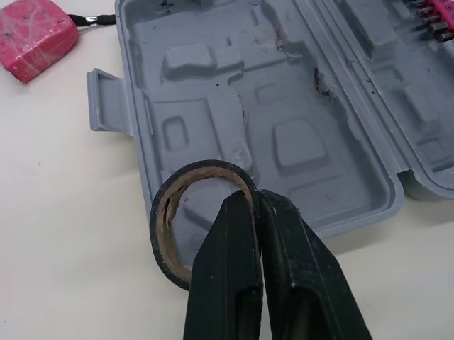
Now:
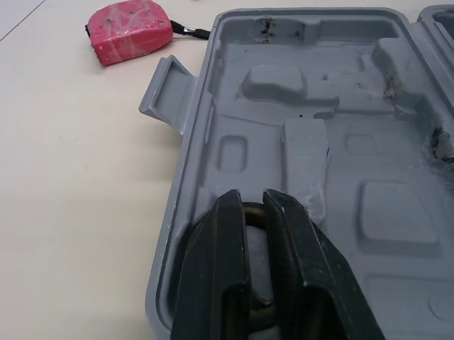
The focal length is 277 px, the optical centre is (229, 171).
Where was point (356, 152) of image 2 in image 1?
[265, 103]
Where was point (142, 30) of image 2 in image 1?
[47, 36]
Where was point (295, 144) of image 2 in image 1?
[219, 112]
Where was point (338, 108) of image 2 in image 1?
[245, 67]
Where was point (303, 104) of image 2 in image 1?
[216, 73]
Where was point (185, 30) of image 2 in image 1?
[87, 20]
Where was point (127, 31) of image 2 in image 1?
[33, 43]
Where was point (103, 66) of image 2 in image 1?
[25, 83]
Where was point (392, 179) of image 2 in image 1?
[293, 117]
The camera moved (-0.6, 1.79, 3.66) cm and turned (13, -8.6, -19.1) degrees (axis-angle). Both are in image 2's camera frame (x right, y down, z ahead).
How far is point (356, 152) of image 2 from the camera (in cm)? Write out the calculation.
In image 1: (265, 103)
Lens distortion: small
With the camera's turn undone = (265, 103) rotated by (-13, 8.6, 19.1) degrees = (317, 187)
Parallax in x = 317 - 356 = -39 px
Pixels from centre = 317 - 229 = 88 px
Depth = (focal length · move right - pixels from centre · move ahead) / parallax = (277 · (-0.6) - 88 · 3.66) / (-39) = (-166.2 - 322.08) / (-39) = -488.28 / (-39) = 12.5 cm
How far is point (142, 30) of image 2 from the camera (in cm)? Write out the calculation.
In image 1: (47, 36)
Lens distortion: too large to triangulate
Depth by eye ≈ 19.2 cm
